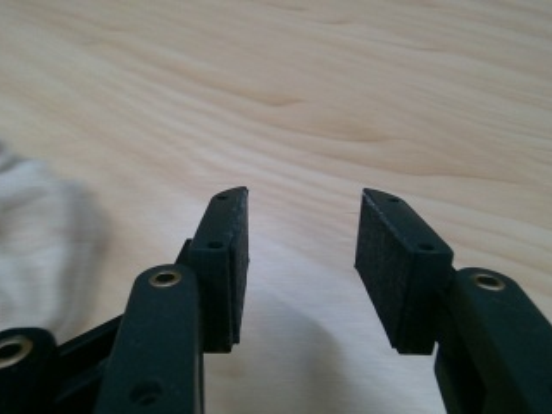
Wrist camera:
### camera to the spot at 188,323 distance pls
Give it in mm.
Depth: 59 mm.

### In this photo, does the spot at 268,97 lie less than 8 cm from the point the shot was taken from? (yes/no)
No.

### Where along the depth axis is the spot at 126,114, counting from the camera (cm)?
Estimated at 18.7 cm.

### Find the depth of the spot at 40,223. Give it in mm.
Estimated at 137 mm.

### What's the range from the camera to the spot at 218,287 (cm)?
Maybe 7.4 cm.

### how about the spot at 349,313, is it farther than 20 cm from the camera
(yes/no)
No.

